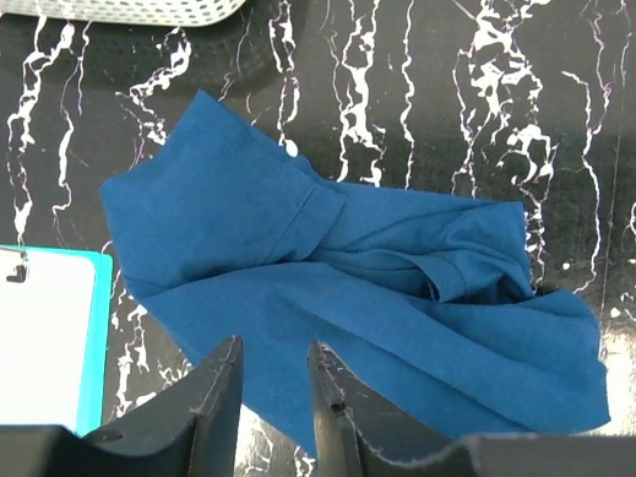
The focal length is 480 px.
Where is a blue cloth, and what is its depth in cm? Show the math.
Location: (237, 242)
Edges: (110, 222), (604, 393)
Size in pixels = √((604 − 110)² + (393 − 222)²) = 523 px
Actual size ≈ 36.4 cm
Depth = focal length × actual size ÷ size in pixels = 480 × 36.4 ÷ 523 = 33.4 cm
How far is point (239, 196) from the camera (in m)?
0.35
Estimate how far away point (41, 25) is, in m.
0.41
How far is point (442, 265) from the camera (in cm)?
32.6
